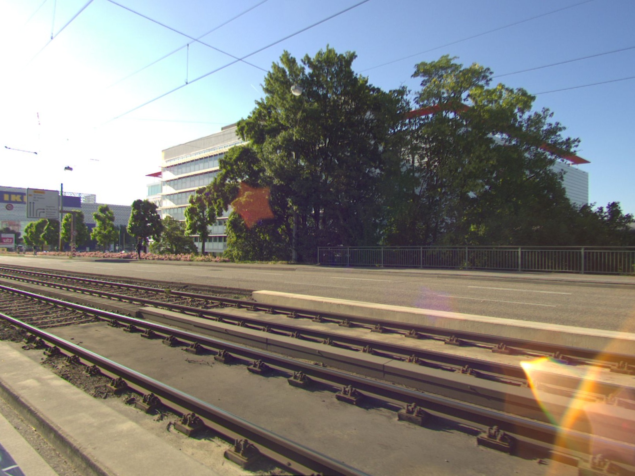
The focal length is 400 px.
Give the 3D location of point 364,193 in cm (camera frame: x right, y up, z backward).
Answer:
(320, 297, -2742)

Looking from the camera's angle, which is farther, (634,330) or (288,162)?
(288,162)

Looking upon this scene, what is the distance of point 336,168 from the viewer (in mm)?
26097

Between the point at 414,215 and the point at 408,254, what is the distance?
3.16 metres

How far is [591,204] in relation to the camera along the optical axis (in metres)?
25.5

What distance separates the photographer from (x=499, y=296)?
478 inches

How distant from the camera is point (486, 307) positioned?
9845mm

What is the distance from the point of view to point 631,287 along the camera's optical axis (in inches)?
557

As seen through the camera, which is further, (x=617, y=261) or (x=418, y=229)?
(x=418, y=229)

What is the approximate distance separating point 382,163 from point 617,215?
1444 cm

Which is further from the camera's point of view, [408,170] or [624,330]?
[408,170]

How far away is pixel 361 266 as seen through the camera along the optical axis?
25.0 m

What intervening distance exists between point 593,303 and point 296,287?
8.51 metres

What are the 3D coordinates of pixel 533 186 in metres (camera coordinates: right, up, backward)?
(13.66, 3.21, -26.16)

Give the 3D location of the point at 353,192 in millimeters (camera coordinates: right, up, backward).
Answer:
(2285, 2888, -25962)

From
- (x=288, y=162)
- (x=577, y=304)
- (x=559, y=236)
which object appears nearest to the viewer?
(x=577, y=304)

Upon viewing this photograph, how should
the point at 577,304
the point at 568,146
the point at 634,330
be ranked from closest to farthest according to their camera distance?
the point at 634,330, the point at 577,304, the point at 568,146

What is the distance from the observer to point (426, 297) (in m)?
11.5

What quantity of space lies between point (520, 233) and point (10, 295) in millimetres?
21901

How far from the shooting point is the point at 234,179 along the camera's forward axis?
2992 centimetres

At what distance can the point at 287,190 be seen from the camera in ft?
88.3

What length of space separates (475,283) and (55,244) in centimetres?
7177

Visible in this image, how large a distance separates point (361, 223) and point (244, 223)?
13.5 metres
